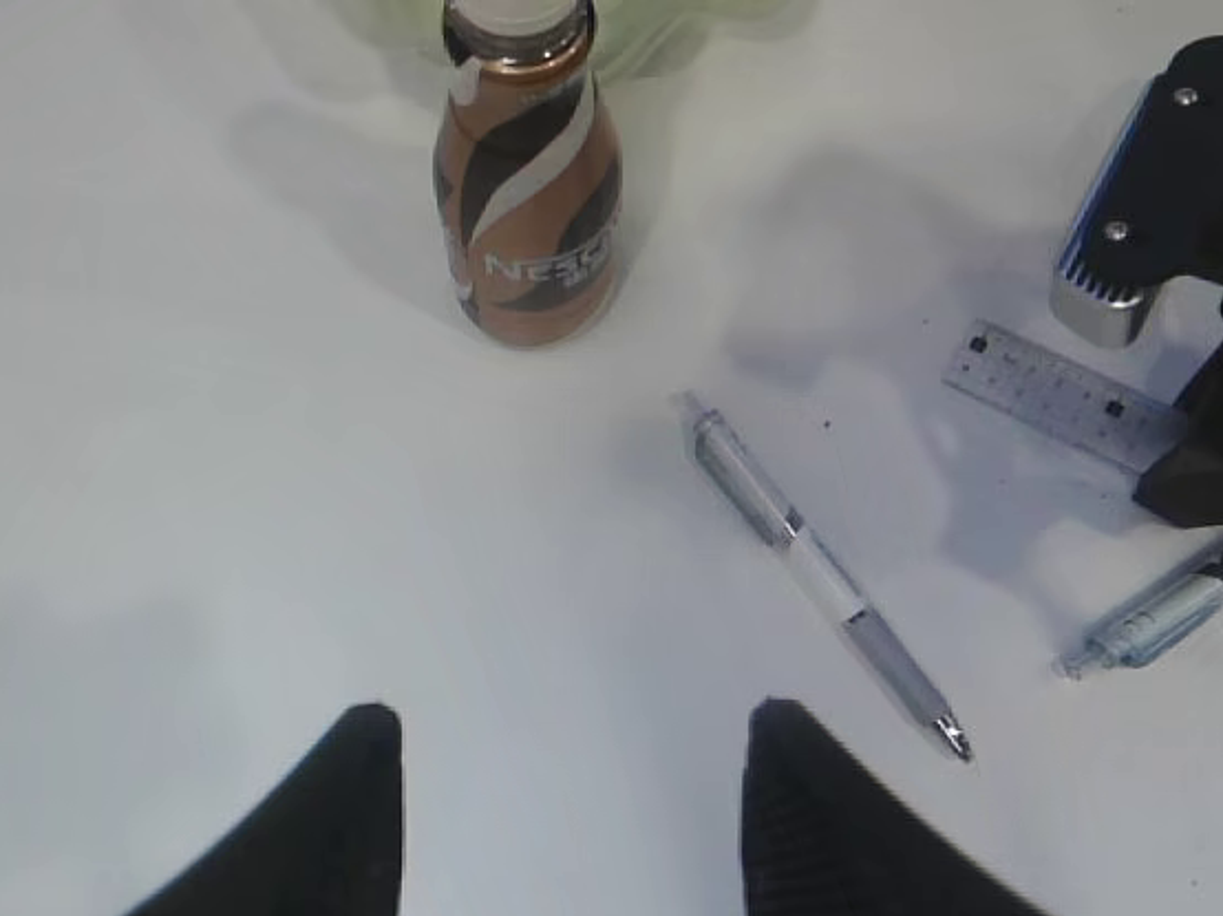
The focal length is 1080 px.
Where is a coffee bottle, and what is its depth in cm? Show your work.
Position in the image: (528, 188)
Edge pixels: (433, 174), (621, 174)
Apparent size = 621 − 433 = 188 px
Physical size ≈ 5.4 cm
Distance = focal length × physical size ÷ apparent size = 1080 × 5.4 ÷ 188 = 31.0 cm
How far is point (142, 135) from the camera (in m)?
0.416
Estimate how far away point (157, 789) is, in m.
0.345
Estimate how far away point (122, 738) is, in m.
0.350
